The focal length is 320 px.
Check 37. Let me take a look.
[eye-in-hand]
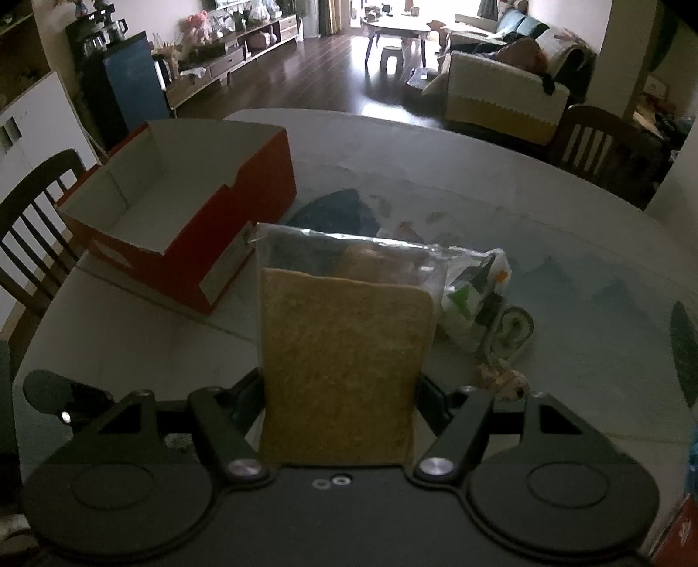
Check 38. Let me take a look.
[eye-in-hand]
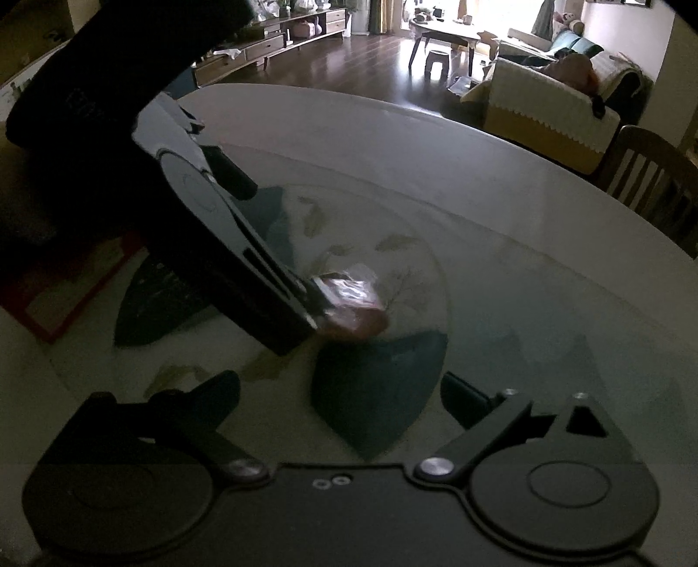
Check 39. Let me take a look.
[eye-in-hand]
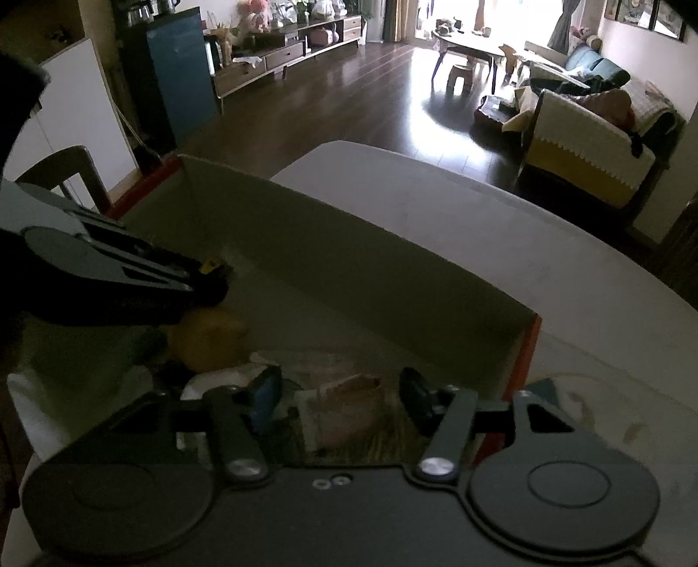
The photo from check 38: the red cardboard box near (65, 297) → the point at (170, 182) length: 0.204 m
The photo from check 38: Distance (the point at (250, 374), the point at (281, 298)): 0.082 m
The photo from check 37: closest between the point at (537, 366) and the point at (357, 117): the point at (537, 366)
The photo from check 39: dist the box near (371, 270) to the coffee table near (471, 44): 3.179 m
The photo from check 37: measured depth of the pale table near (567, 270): 0.357 m
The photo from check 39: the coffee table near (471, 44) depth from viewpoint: 2.091 m
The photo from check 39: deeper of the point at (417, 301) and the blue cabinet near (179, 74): the blue cabinet near (179, 74)
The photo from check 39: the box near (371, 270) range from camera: 0.204 m
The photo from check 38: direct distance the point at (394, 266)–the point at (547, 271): 0.133 m
